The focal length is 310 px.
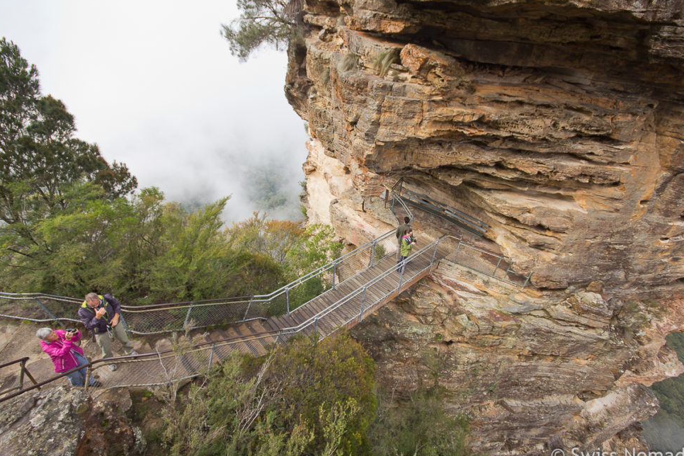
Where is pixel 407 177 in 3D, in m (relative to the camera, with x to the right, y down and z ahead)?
(2.53, -1.95, 12.05)

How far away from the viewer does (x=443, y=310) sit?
10.9 m

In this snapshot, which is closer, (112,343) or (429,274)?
(112,343)

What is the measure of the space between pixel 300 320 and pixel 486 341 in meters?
6.65

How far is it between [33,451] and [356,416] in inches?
188

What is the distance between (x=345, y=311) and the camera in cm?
936

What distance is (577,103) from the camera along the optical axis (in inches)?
299

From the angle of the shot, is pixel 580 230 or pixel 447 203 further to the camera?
pixel 447 203

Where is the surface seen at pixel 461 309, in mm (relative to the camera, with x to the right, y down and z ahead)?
(4063, 2756, 10644)

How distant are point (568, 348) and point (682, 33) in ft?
31.2

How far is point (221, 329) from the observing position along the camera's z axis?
8188 mm

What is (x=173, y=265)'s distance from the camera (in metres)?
7.87

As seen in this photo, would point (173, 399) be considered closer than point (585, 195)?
Yes

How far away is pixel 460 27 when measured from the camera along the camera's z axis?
7155mm

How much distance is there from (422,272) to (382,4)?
7.72 metres

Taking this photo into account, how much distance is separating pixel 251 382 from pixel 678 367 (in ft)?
55.2

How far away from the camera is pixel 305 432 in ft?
17.2

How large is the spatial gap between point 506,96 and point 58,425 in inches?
419

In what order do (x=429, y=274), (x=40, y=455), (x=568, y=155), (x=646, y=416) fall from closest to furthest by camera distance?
(x=40, y=455) < (x=568, y=155) < (x=429, y=274) < (x=646, y=416)

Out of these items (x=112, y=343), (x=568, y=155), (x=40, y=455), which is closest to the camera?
(x=40, y=455)

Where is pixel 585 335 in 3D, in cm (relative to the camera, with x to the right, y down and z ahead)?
(817, 360, 1049)

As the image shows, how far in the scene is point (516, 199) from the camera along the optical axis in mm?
8993

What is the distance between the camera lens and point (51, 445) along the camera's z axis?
13.6 ft
